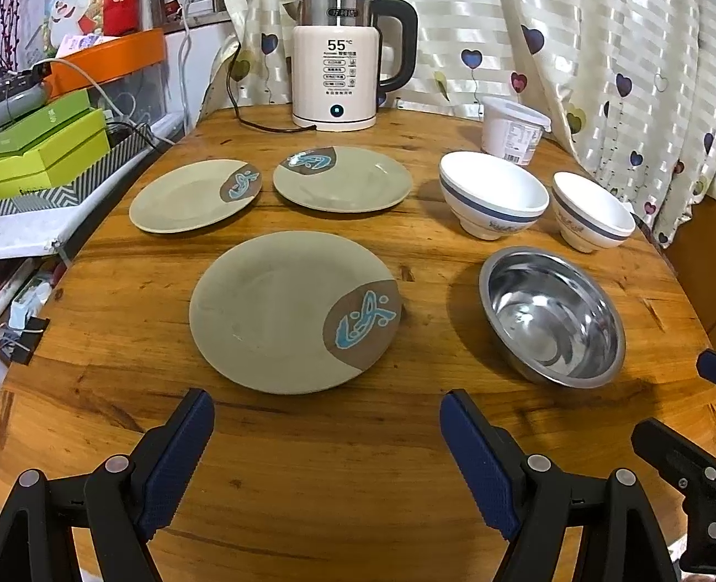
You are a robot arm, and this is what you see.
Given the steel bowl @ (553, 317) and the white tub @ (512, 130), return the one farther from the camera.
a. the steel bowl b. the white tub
b

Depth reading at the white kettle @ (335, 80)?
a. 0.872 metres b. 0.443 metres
b

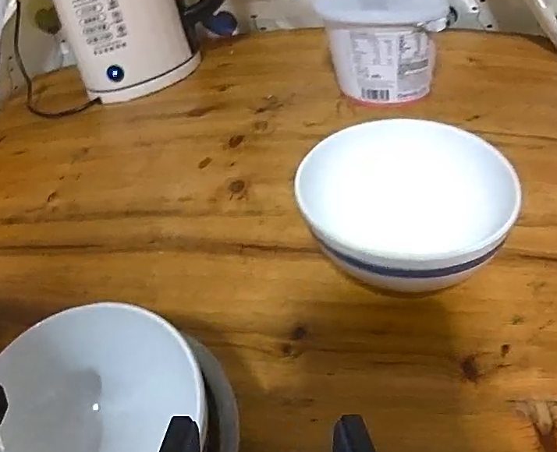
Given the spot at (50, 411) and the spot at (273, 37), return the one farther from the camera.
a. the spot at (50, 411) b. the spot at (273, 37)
b

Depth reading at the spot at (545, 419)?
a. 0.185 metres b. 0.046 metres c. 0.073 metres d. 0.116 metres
a

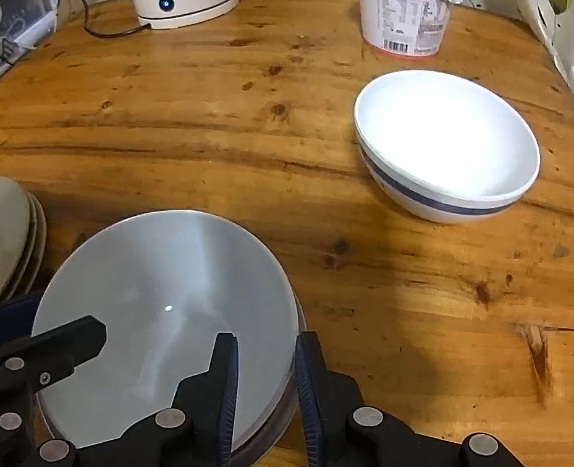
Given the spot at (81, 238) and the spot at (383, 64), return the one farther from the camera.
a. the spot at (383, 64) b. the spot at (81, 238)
a

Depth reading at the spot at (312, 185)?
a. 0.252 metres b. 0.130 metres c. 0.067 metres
a

